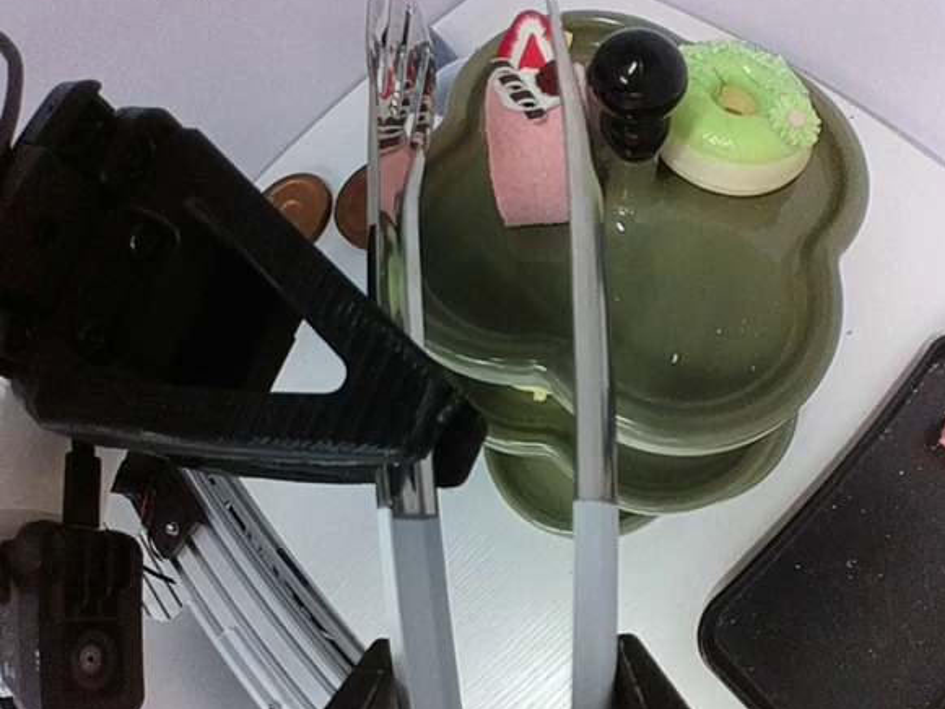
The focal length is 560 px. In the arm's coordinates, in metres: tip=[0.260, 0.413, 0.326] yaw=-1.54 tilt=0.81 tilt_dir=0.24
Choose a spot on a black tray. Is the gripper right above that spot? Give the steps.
Black tray: at (869, 630)
Spot straight below the gripper: (597, 584)
Error right in the picture ≈ 0.214 m
Error up in the picture ≈ -0.059 m
Picture right, in the arm's axes = (cos(yaw), sin(yaw)) = (cos(-1.54), sin(-1.54)) = (0.031, -1.000)
Picture up, in the arm's axes = (-sin(yaw), cos(yaw)) = (1.000, 0.031)
Move = error right · picture right + error up · picture up = 0.214 · (0.031, -1.000) + (-0.059) · (1.000, 0.031) = (-0.052, -0.216) m
Goal = tip + move = (0.260, 0.413) + (-0.052, -0.216) = (0.208, 0.197) m
Length of the move = √((-0.052)² + (-0.216)²) = 0.222 m
Lined up (within 0.02 m)? 0.222 ≥ 0.02, so no
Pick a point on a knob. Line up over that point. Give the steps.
Knob: at (638, 69)
Spot straight below the gripper: (597, 584)
Error right in the picture ≈ 0.037 m
Error up in the picture ≈ 0.142 m
Picture right, in the arm's axes = (cos(yaw), sin(yaw)) = (cos(-1.54), sin(-1.54)) = (0.031, -1.000)
Picture up, in the arm's axes = (-sin(yaw), cos(yaw)) = (1.000, 0.031)
Move = error right · picture right + error up · picture up = 0.037 · (0.031, -1.000) + 0.142 · (1.000, 0.031) = (0.143, -0.033) m
Goal = tip + move = (0.260, 0.413) + (0.143, -0.033) = (0.403, 0.380) m
Length of the move = √(0.143² + (-0.033)²) = 0.147 m
Already lined up (within 0.02 m)? 0.147 ≥ 0.02, so no
